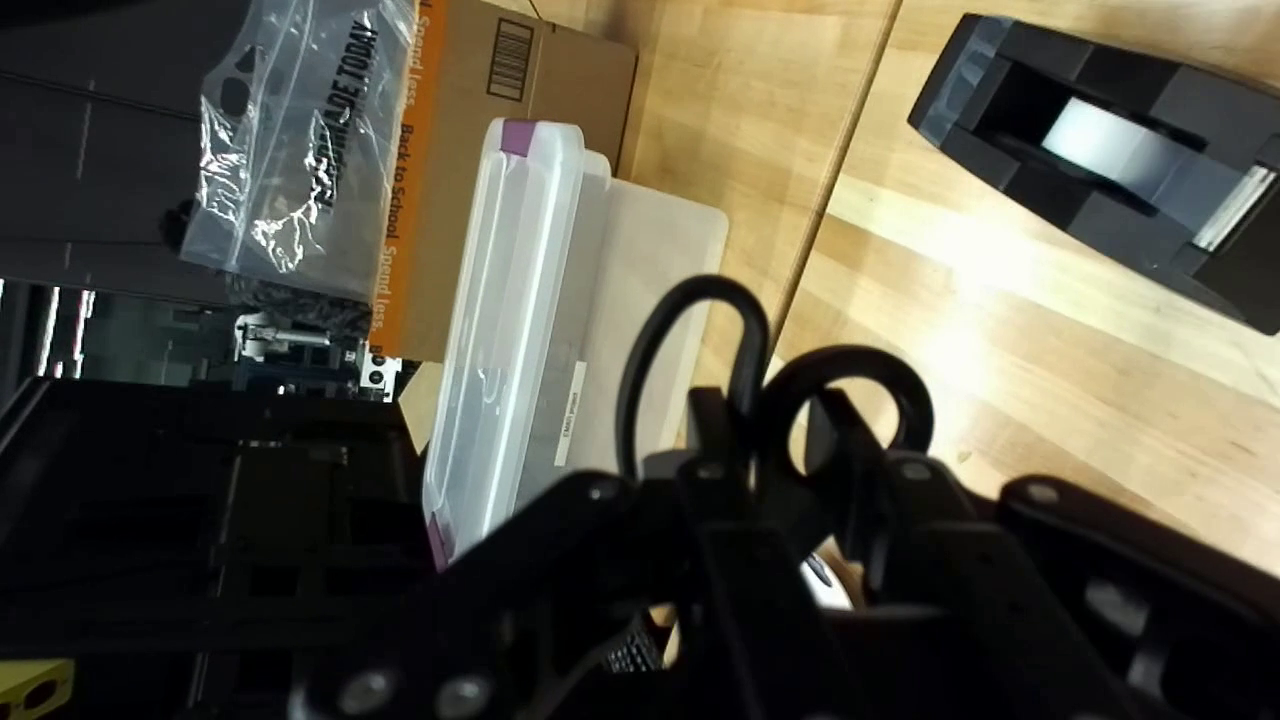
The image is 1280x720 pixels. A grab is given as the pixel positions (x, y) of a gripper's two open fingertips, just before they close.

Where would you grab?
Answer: [[988, 213], [1044, 134]]

